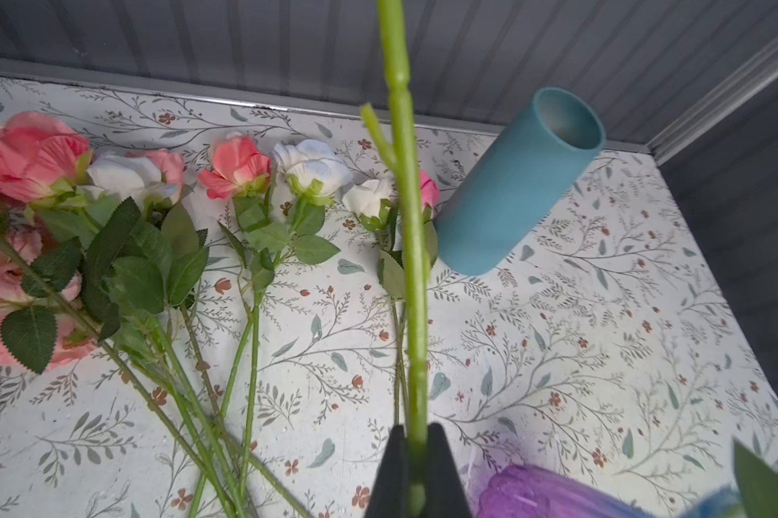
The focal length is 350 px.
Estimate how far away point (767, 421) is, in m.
0.510
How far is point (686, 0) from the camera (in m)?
0.479
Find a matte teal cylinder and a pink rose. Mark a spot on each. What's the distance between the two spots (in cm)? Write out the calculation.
Matte teal cylinder: pixel (553, 140), depth ≈ 27.5 cm
Pink rose: pixel (28, 155), depth ≈ 25.3 cm
Gap across the image ≈ 39.3 cm
Depth gap = 27.5 - 25.3 = 2.2 cm
Straight-line distance = sqrt(gap across the image^2 + depth gap^2) = sqrt(39.3^2 + 2.2^2) = 39.4 cm
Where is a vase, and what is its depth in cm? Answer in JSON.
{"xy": [532, 508], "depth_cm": 29.0}
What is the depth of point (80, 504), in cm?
25.9
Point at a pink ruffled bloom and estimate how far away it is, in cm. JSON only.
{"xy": [240, 174], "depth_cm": 36.7}
